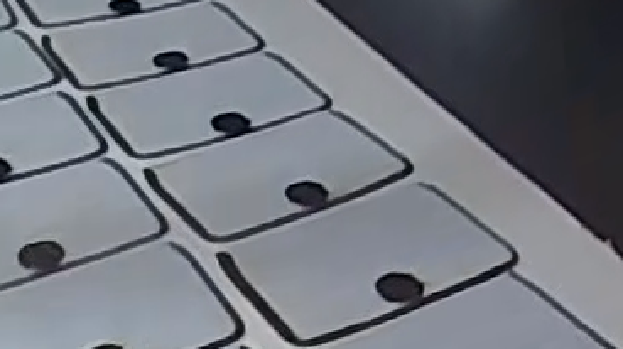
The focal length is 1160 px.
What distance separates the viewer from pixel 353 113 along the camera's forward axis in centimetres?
112.1

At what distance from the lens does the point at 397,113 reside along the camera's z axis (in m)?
1.114

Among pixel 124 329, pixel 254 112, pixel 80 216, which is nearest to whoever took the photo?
pixel 124 329

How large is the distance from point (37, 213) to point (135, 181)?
0.298 ft

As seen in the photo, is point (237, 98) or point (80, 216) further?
point (237, 98)

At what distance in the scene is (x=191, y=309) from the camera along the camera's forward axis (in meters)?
0.885

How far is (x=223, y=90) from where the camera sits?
1144 mm

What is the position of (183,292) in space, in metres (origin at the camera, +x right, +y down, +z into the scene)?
(-0.099, 0.092, 0.899)

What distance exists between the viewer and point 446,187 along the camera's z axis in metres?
1.019

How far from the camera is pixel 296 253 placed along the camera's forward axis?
3.125 ft

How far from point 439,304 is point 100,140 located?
0.364 metres

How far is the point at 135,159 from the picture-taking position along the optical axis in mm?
1047

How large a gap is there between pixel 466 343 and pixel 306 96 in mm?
352

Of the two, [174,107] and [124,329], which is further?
[174,107]

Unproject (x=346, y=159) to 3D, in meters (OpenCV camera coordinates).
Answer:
(0.032, -0.014, 1.050)

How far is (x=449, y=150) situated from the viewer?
1.033m

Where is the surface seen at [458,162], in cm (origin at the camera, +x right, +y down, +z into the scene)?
(12.8, -1.0, 101.9)

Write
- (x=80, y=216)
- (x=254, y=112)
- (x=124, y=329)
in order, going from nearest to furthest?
(x=124, y=329), (x=80, y=216), (x=254, y=112)

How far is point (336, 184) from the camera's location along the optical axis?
1.031m

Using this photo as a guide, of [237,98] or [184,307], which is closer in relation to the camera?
[184,307]

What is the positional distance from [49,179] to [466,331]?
39.6cm

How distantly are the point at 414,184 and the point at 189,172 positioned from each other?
8.06 inches
